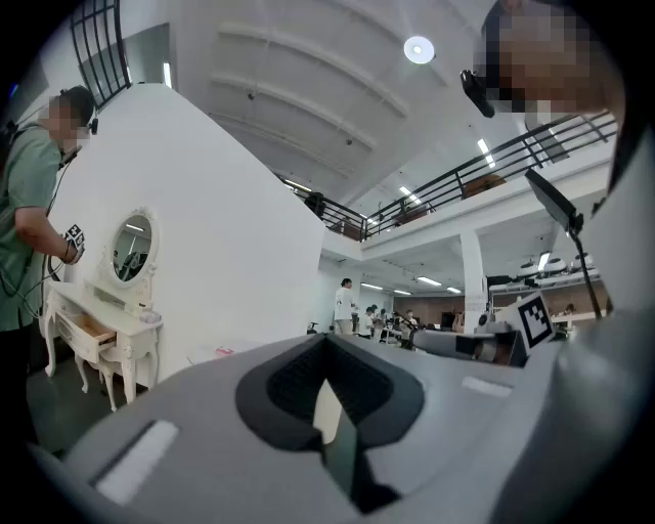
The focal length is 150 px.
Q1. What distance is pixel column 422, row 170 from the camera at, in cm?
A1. 383.7 cm

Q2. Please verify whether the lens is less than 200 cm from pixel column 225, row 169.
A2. yes

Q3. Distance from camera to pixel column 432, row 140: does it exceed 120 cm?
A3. yes

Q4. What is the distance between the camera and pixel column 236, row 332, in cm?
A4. 105.3 cm

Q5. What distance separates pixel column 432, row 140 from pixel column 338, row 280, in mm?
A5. 4209 mm

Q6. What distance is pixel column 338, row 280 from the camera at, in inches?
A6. 167.9 in

